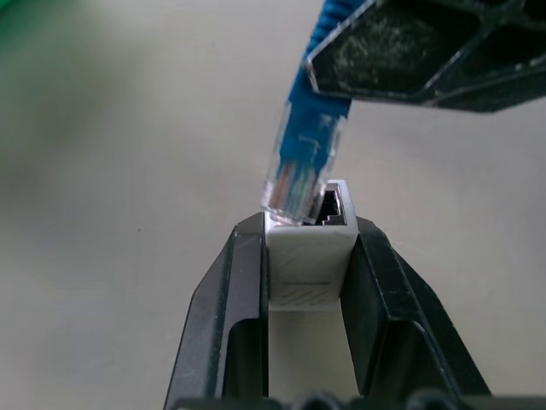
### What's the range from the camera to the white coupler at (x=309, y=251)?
7.6 centimetres

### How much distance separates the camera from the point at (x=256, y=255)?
6.9 centimetres

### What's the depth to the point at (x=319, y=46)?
6.1 centimetres

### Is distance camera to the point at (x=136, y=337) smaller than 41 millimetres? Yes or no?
no

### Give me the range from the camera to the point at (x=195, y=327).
6.1 centimetres

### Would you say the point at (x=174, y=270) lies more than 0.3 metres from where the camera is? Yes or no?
no

